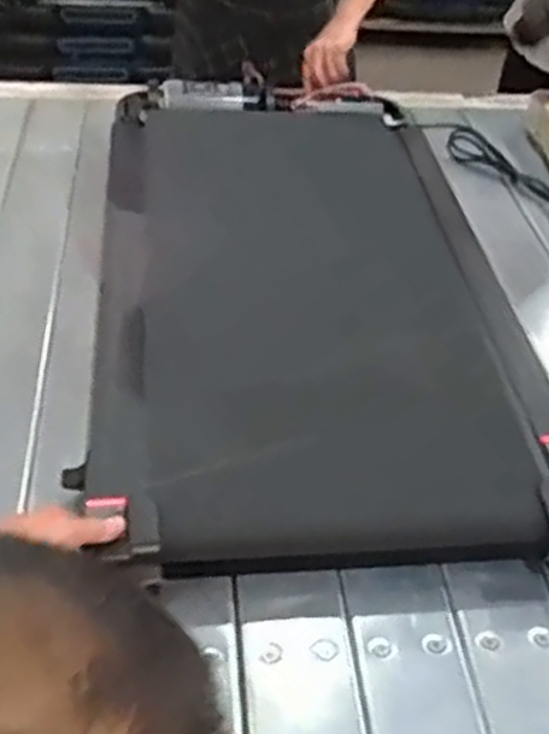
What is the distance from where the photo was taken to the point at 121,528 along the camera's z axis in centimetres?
83.5

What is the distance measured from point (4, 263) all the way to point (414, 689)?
0.89 metres

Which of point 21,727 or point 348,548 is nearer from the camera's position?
point 21,727

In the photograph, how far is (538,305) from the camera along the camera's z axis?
4.515 feet

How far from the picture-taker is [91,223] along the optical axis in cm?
139.5

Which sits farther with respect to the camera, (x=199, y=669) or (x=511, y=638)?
(x=511, y=638)

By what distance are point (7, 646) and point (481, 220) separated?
1.38 meters

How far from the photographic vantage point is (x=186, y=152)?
1413 mm

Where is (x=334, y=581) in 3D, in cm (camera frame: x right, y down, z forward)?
(5.7, 20.4, 87.8)

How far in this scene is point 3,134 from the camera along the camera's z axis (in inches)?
71.25

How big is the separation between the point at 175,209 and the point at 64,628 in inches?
41.28

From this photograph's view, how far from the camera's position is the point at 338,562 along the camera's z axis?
2.916 feet

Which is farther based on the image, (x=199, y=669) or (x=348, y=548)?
(x=348, y=548)

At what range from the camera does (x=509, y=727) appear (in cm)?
76.4

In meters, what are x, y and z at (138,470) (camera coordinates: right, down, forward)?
(-0.128, 0.099, 0.893)

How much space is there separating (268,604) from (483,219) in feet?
3.02

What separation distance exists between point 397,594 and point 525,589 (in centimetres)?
12.7

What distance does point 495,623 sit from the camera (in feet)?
2.78

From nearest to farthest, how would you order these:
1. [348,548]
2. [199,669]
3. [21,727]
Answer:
1. [21,727]
2. [199,669]
3. [348,548]

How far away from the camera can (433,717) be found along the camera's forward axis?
762 mm

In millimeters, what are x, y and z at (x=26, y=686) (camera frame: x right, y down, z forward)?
(-77, 99, 289)

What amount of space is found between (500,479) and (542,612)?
135mm

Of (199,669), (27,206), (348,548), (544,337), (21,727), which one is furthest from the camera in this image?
(27,206)
